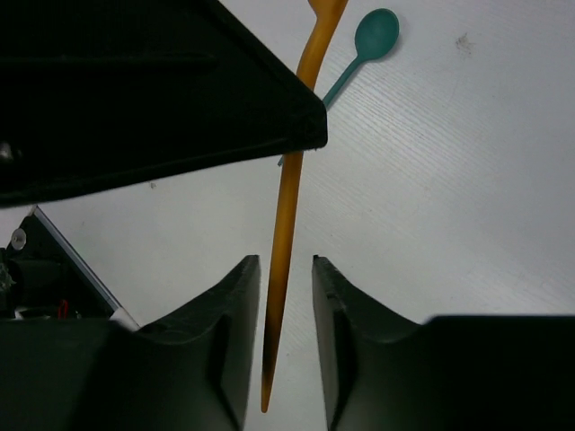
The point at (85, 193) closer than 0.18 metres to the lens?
Yes
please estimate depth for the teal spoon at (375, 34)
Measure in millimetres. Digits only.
327
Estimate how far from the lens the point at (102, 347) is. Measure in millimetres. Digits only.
33
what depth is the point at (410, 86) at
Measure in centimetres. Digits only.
32.7
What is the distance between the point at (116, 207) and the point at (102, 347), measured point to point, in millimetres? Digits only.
447
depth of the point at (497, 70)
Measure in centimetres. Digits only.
30.3
